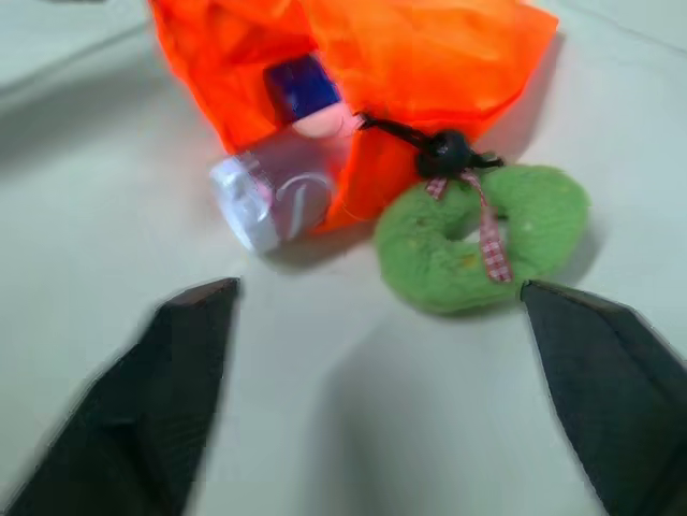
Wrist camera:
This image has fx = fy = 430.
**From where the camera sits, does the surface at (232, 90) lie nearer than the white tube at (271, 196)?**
No

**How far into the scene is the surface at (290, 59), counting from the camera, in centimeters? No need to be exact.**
~20 centimeters

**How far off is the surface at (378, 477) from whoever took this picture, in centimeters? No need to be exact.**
~12 centimeters

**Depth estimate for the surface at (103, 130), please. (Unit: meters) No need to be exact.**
~0.22 meters

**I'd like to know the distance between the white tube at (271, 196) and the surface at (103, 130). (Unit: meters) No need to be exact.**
~0.13 meters

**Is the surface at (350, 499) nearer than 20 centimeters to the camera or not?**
Yes

